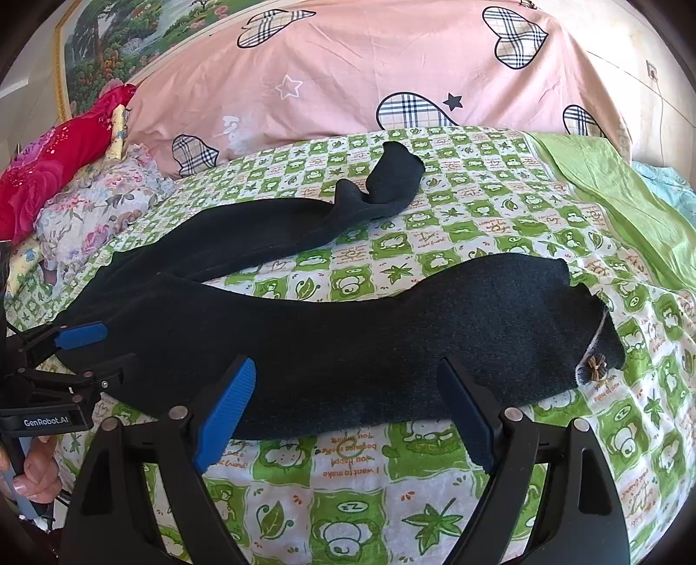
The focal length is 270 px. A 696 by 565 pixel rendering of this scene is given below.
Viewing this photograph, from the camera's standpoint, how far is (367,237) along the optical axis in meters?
0.29

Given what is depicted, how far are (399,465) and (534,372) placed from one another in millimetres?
86

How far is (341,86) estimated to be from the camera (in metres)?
0.45

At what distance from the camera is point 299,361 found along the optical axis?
0.554 feet

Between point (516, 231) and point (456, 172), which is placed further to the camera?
point (456, 172)

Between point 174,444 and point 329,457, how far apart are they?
0.09 metres

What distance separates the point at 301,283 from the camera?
0.807 feet

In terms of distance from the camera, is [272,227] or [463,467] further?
[272,227]

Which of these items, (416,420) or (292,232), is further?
(292,232)

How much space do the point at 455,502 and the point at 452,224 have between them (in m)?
0.26

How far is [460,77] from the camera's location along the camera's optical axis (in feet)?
1.35

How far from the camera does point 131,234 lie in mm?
446

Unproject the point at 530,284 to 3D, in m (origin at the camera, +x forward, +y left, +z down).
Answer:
(0.148, -0.123, -0.002)

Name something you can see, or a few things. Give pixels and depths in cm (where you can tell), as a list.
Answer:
- green-and-white checked sheet (348, 478): 11.1 cm
- plain green sheet (609, 186)
- small brown bow (595, 366)

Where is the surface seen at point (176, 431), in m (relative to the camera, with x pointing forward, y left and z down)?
(0.059, 0.050, 0.043)

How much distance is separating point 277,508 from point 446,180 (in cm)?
41.1

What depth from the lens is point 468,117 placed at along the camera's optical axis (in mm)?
459

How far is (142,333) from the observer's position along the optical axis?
0.21 metres
